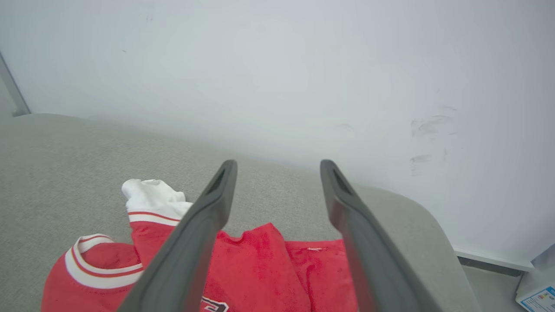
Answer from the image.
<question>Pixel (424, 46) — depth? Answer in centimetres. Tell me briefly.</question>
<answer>Seen from the camera, pixel (424, 46) lies at a depth of 42.4 cm.</answer>
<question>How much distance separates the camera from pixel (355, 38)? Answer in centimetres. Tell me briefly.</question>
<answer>Seen from the camera, pixel (355, 38) lies at a depth of 44.5 cm.</answer>
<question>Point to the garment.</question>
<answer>(269, 260)</answer>
